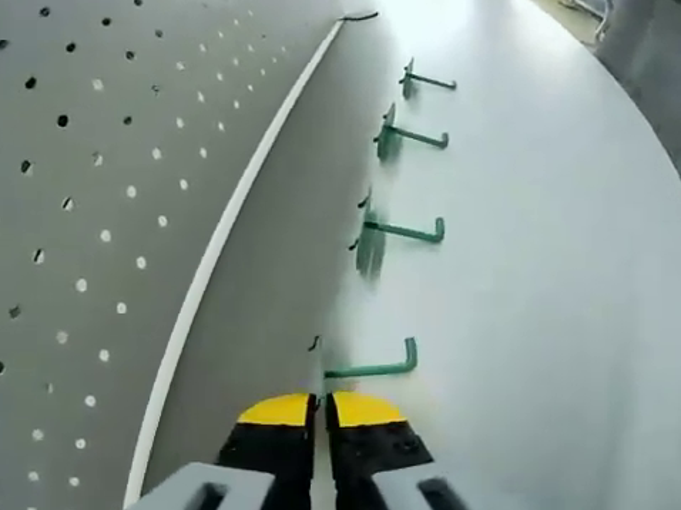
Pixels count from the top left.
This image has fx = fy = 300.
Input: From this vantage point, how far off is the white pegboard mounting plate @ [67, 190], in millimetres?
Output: 85 mm
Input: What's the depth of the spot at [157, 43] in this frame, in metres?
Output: 0.111 m
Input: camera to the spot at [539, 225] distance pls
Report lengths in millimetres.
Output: 134 mm
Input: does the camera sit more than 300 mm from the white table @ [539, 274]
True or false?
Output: false
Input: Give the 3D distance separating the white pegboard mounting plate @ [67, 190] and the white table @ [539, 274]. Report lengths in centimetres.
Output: 21.5 cm
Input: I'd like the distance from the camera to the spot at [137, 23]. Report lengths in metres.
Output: 0.094 m
